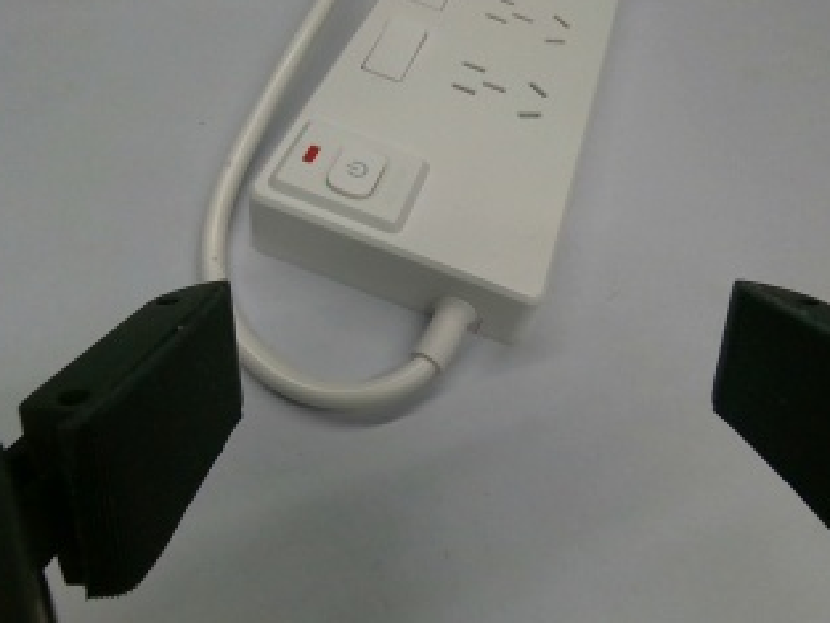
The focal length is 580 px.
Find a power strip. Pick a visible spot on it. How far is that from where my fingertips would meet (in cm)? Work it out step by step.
Where the fingertips would meet: pixel (491, 315), depth ≈ 11.2 cm
Power strip: pixel (415, 181), depth ≈ 16.6 cm
Forward = object depth − fingertip depth = 16.6 − 11.2 = 5.4 cm
Right of the fingertips ≈ -1.7 cm
Down from the fingertips ≈ -3.8 cm
Total distance = √(forward² + right² + down²) = √(5.4² + (-1.7)² + (-3.8)²) = 6.8 cm
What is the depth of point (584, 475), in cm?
16.0
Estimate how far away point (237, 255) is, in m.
0.173
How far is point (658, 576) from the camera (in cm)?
15.1
